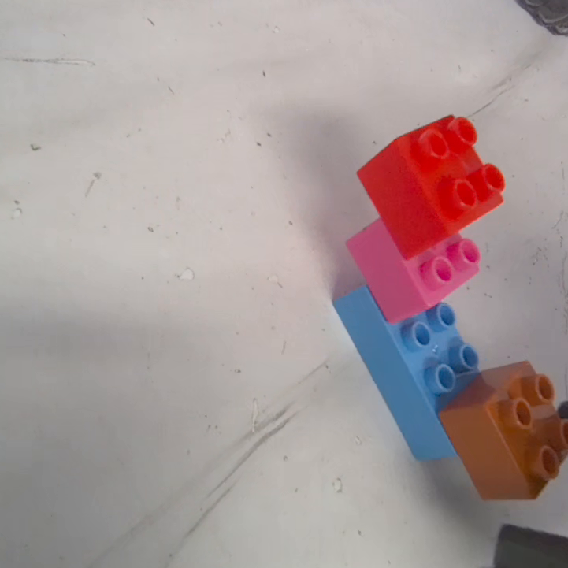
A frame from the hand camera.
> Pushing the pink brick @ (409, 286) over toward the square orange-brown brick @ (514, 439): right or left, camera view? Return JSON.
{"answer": "right"}
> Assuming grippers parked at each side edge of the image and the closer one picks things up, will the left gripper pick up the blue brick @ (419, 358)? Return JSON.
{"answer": "no"}
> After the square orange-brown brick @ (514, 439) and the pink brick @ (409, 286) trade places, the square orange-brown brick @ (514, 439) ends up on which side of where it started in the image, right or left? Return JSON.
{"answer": "left"}
